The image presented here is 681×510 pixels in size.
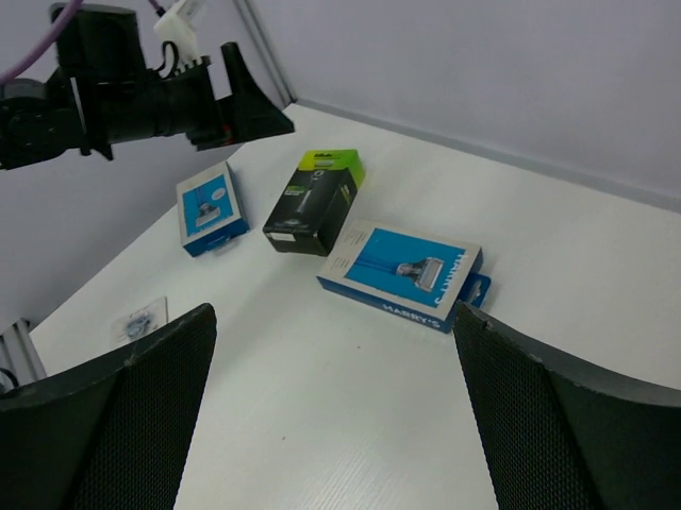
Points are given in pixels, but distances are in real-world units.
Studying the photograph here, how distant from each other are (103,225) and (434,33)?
698 millimetres

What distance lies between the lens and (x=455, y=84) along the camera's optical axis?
0.62 meters

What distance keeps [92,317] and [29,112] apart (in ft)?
1.56

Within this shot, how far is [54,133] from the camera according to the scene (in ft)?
1.18

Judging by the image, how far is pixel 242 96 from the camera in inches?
17.37

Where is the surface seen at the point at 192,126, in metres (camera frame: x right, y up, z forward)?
(-0.159, 0.140, 0.448)

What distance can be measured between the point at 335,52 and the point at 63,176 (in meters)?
0.54

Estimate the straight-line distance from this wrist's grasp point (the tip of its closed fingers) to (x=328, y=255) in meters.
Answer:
0.47

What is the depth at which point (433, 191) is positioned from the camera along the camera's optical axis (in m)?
0.64

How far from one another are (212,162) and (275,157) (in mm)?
179

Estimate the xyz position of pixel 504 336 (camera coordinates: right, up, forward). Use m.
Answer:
(0.044, -0.021, 0.110)

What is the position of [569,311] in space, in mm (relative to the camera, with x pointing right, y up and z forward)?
(258, -62, 460)

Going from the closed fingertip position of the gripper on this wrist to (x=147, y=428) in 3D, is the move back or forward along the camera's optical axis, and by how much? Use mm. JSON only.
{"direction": "back", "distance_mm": 52}

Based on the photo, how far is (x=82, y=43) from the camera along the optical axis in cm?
35.3

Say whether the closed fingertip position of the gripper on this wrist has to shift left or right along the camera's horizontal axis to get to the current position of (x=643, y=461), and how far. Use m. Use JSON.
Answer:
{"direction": "right", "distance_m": 0.045}

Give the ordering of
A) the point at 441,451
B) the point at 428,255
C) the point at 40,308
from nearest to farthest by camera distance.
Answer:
1. the point at 441,451
2. the point at 428,255
3. the point at 40,308

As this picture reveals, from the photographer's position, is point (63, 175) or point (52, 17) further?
point (63, 175)

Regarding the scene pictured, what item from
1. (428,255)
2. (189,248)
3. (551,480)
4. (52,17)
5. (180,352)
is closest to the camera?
(551,480)

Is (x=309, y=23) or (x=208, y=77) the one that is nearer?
(x=208, y=77)

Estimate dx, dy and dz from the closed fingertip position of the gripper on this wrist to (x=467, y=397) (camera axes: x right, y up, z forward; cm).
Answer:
(13.9, -13.1, 29.3)

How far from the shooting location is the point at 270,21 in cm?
82.1

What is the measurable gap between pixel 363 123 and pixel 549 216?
406 millimetres

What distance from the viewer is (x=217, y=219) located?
28.15 inches

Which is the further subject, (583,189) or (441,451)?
(583,189)

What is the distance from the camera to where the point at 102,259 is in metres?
0.85

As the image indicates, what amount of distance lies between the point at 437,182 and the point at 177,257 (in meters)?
0.47

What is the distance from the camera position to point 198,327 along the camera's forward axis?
0.13 m
